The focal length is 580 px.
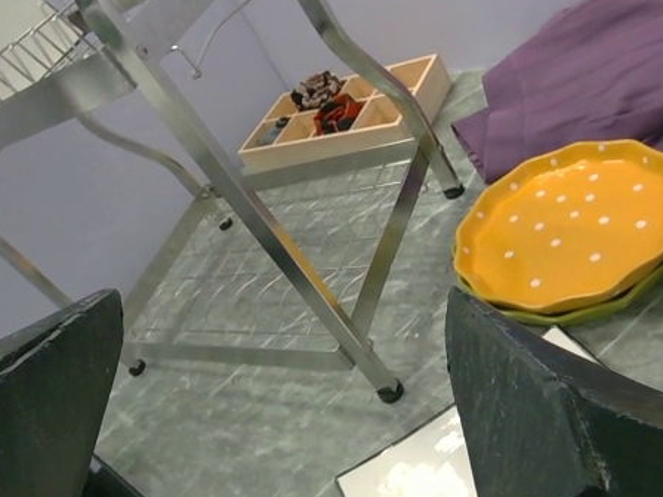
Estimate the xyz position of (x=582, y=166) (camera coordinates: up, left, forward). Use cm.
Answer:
(7.8, -23.7, 56.0)

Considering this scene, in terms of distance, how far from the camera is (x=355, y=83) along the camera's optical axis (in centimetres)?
90.1

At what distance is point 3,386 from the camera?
0.292 ft

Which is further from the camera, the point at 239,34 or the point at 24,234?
the point at 239,34

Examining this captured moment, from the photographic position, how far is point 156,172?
959mm

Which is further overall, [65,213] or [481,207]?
[65,213]

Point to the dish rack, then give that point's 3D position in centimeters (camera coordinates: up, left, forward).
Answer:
[216, 160], at (5.6, 7.3, 36.6)

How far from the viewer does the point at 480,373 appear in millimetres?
120

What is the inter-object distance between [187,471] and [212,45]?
0.740m

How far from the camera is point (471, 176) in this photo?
683mm

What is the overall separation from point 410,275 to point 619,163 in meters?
0.223

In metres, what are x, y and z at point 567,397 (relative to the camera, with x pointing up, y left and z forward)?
(-0.021, -0.033, 0.083)

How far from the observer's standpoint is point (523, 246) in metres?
0.537

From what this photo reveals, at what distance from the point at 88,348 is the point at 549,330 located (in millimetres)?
407

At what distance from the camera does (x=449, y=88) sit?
84.5cm

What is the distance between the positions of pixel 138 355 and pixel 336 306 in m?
0.377

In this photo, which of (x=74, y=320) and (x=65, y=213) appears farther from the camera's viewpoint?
(x=65, y=213)

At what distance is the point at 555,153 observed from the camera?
1.889 ft
